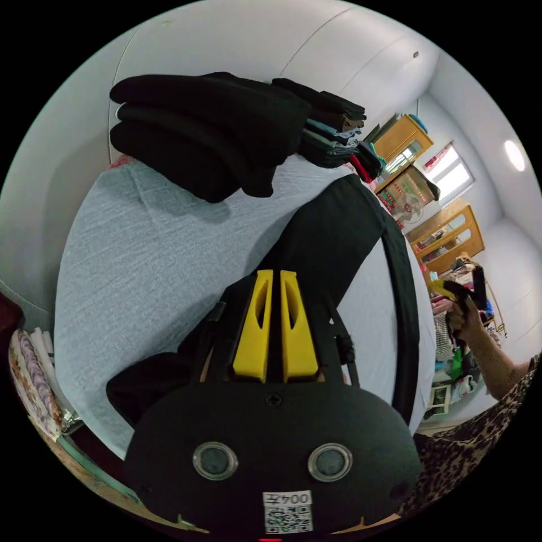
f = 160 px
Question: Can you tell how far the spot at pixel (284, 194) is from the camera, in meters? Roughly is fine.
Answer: 0.32 m.

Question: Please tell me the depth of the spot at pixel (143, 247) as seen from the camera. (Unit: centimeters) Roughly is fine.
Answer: 15 cm.

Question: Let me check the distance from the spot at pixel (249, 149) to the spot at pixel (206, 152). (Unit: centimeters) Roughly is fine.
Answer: 6 cm.

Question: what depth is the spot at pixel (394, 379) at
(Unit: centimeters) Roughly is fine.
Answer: 26 cm.

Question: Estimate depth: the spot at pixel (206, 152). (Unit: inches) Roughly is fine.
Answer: 6 in.

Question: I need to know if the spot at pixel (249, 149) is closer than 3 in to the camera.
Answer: No.

